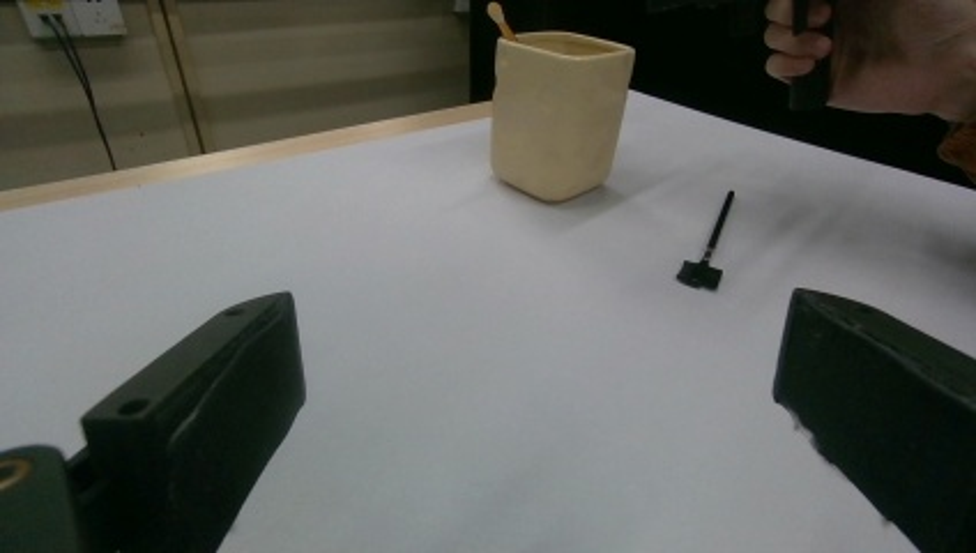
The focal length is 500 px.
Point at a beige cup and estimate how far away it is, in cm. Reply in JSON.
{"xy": [560, 70], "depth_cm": 33.2}
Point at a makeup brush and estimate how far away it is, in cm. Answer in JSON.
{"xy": [507, 31], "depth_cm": 36.4}
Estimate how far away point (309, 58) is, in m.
1.45
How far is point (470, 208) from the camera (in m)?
0.38
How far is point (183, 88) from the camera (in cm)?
126.6
